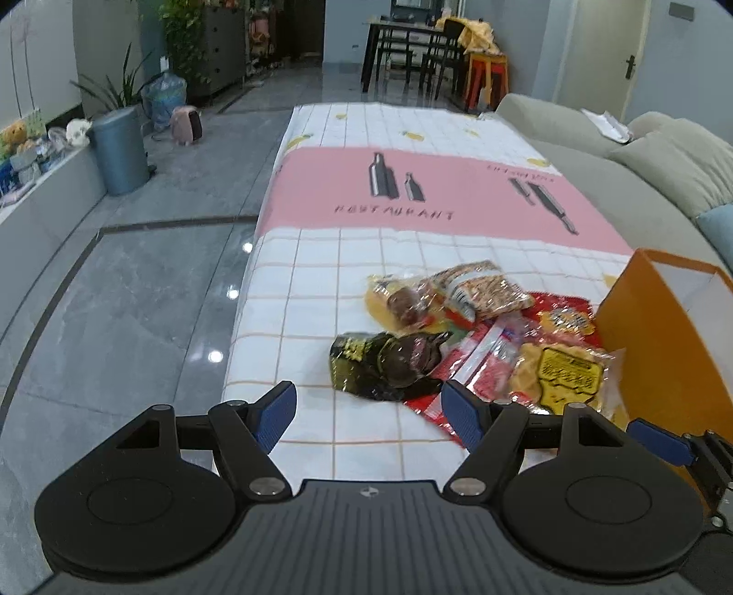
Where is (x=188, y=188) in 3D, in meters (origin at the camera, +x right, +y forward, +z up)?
(-0.777, 1.269, 0.504)

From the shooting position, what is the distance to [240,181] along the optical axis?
51.64 inches

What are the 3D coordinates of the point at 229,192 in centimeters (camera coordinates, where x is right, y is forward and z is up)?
(-55.7, 123.8, 45.1)

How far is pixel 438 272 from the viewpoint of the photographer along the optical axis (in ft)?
1.082

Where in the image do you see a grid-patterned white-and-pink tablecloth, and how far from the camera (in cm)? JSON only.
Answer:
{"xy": [412, 192], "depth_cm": 48.7}

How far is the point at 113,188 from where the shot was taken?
1.226m

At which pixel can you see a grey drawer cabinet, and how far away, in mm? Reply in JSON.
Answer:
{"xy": [222, 46], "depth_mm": 2211}

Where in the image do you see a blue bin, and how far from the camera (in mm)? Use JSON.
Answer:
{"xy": [119, 151], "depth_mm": 1121}

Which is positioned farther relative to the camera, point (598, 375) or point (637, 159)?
point (637, 159)

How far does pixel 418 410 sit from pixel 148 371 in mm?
706

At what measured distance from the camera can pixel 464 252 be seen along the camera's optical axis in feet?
1.293

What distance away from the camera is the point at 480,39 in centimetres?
210.6

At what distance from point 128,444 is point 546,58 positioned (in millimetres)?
2832

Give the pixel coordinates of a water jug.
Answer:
(164, 98)

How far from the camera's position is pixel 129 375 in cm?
65.9

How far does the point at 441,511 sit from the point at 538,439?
0.045 m

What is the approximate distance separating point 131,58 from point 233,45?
5.047 ft

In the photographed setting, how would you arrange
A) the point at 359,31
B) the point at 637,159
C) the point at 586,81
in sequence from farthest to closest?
the point at 359,31 → the point at 586,81 → the point at 637,159

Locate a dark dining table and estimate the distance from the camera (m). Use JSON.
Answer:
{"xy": [372, 52], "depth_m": 2.597}

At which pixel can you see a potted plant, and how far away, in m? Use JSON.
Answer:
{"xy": [122, 89], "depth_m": 1.259}

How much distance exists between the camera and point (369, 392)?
25.2 centimetres

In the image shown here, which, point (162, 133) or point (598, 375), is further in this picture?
point (162, 133)

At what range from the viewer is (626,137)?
2.941 feet
